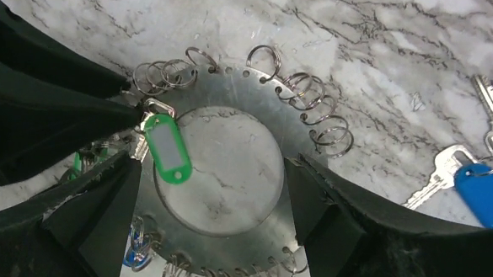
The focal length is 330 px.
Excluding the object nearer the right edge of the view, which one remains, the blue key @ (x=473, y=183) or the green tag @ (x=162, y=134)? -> The green tag.
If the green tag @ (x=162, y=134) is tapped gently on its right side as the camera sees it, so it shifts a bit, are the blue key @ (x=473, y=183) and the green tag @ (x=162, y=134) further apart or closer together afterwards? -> Further apart.
